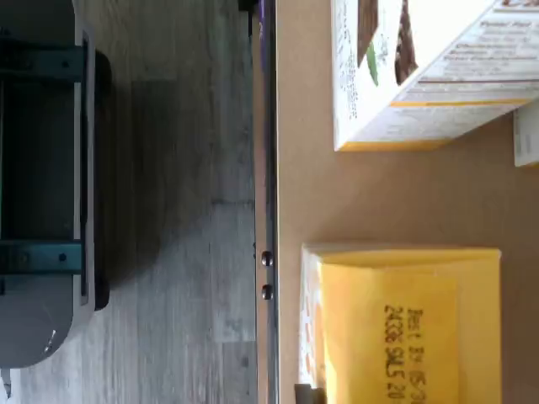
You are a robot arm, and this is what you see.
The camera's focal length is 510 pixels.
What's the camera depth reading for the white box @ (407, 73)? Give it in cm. 14.2
